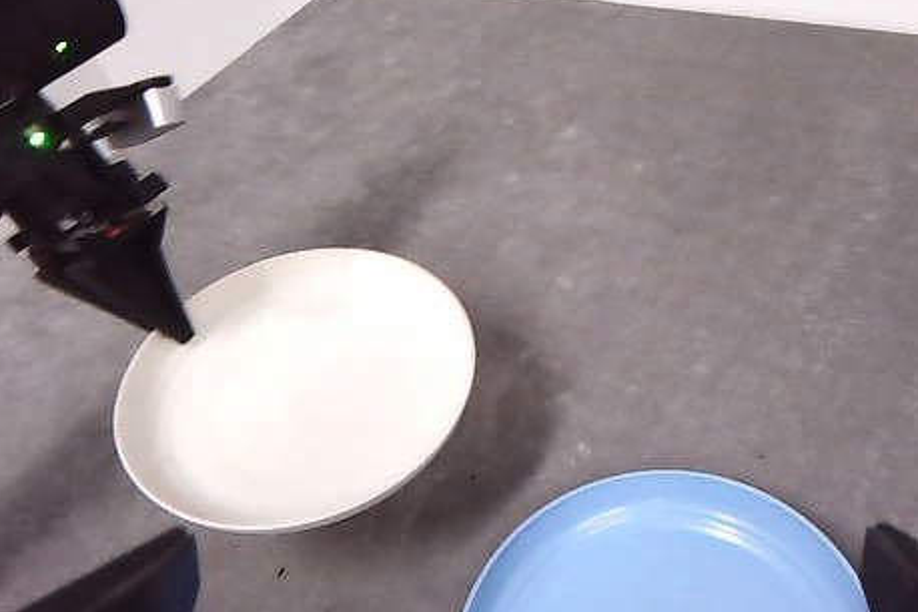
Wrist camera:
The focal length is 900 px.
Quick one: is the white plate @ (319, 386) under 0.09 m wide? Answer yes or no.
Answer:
No
